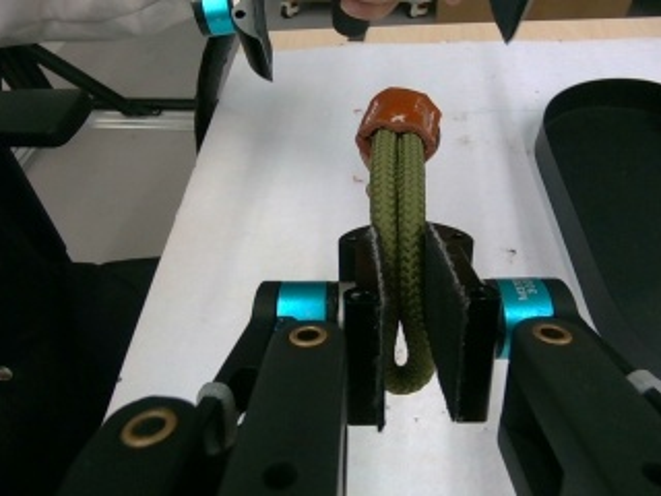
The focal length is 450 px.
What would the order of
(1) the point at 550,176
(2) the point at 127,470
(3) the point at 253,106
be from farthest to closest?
(3) the point at 253,106 → (1) the point at 550,176 → (2) the point at 127,470

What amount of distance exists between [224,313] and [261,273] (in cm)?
3.8

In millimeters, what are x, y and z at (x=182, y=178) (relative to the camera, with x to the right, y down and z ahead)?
(-447, -210, 1389)

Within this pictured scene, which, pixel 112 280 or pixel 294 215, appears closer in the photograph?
pixel 294 215

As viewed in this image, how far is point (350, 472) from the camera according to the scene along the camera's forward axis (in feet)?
0.78

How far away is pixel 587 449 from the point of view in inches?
1.84

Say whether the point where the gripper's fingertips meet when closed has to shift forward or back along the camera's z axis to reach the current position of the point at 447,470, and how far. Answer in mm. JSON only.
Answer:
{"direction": "forward", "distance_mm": 122}

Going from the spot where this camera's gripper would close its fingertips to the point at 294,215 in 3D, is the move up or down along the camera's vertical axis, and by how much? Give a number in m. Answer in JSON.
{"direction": "up", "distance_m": 0.032}

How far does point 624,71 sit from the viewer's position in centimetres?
44.6

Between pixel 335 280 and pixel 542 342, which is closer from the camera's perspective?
pixel 542 342

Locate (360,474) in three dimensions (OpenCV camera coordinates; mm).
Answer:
(16, 120, 236)

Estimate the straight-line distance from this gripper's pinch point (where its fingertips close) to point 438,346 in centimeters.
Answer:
2.8

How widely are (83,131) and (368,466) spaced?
168.1 centimetres

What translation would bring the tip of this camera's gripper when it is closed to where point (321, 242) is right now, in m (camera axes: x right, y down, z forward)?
(-0.022, -0.010, 0.226)

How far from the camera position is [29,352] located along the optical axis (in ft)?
1.30

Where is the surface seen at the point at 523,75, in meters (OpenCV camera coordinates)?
(0.201, -0.180, 0.455)

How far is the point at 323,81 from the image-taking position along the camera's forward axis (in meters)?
0.48

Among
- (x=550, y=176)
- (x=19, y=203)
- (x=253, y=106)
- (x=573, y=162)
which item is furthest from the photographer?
(x=19, y=203)

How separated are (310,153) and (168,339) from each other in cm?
19.9

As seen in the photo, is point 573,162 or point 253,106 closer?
point 573,162

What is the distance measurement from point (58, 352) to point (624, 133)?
0.55 metres

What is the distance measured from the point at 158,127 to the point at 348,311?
163.0 centimetres

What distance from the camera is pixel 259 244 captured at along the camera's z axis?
34.2cm

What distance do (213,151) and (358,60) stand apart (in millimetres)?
200

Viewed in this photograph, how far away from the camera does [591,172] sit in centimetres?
35.7

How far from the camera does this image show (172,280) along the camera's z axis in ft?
1.07

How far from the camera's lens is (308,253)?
333 millimetres
